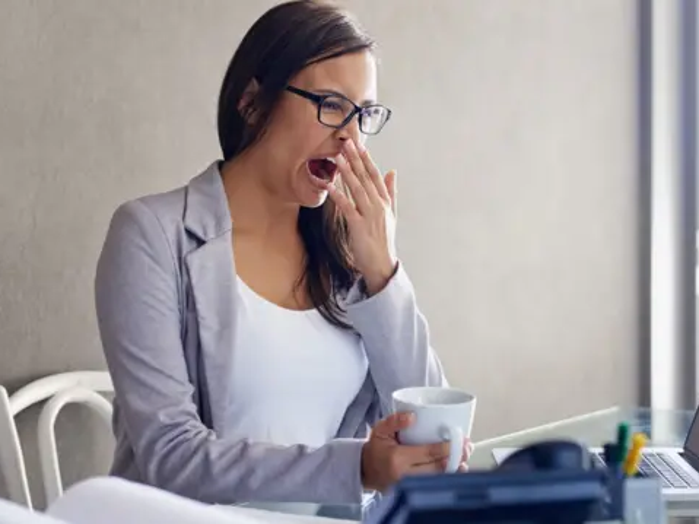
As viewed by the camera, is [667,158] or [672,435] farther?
[667,158]

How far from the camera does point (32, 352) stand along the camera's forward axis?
1767mm

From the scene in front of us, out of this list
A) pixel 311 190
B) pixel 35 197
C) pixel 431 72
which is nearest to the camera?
pixel 311 190

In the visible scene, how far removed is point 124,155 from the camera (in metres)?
1.84

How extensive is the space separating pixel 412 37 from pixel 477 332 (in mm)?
680

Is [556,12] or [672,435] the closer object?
[672,435]

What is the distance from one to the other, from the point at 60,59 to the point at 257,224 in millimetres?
542

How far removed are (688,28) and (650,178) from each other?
37cm

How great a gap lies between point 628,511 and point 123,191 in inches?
48.5

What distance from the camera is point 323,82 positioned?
1353 millimetres

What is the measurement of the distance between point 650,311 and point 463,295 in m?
0.53

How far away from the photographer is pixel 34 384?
170 cm

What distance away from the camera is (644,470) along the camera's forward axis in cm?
131

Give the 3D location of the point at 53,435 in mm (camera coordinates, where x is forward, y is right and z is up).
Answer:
(1732, -482, -283)

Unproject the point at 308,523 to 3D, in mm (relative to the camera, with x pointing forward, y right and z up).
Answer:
(1032, -40, -255)

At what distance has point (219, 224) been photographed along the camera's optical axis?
139 cm

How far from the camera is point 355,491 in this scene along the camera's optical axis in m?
1.17

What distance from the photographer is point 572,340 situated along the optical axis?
2.56 metres

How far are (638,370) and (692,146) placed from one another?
0.57 metres

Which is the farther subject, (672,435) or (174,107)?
(174,107)

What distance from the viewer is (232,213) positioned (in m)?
1.44

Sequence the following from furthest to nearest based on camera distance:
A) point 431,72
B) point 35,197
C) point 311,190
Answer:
point 431,72 > point 35,197 > point 311,190

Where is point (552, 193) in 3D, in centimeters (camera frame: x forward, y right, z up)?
(249, 48, 16)
